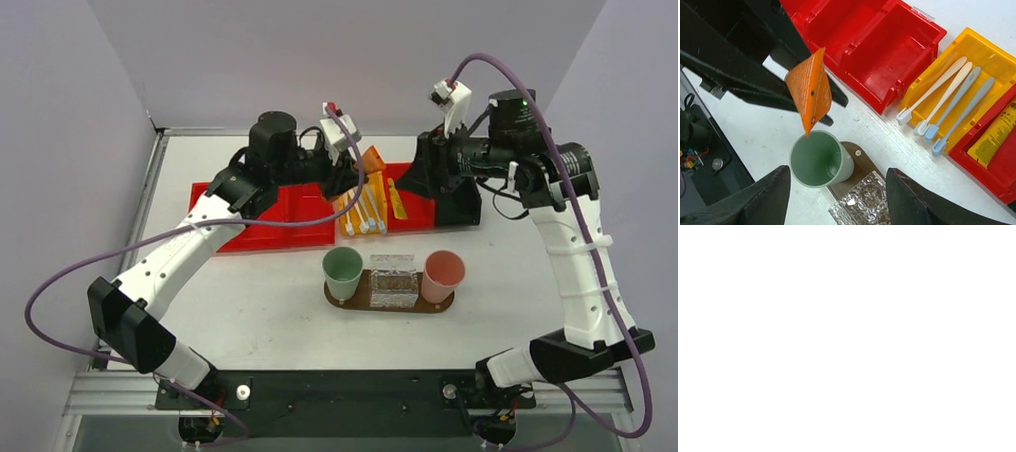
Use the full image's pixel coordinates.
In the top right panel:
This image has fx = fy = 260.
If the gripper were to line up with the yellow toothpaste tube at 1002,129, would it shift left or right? Right
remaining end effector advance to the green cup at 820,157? 8.4 in
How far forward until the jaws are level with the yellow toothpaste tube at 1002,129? 8.3 in
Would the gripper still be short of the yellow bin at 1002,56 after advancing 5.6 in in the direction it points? Yes
